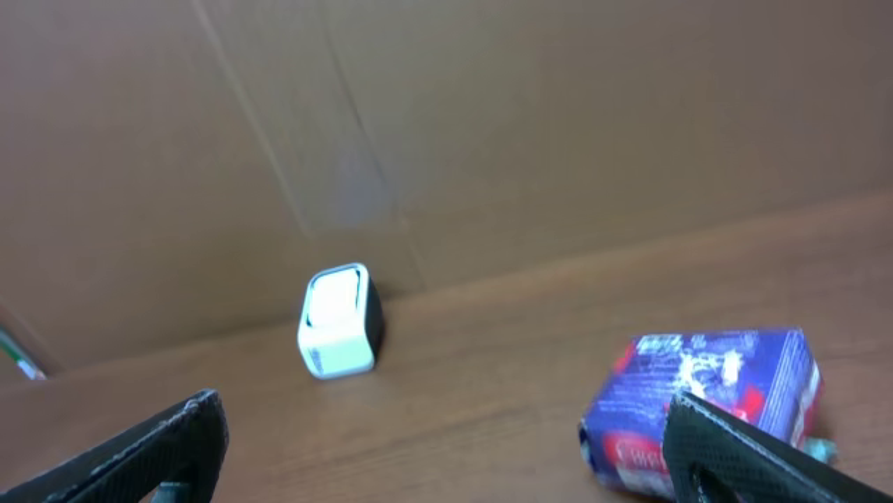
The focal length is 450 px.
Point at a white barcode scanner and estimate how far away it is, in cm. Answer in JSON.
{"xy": [342, 320], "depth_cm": 55.8}
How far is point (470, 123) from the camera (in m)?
0.58
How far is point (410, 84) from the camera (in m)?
0.57
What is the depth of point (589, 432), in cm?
31.9
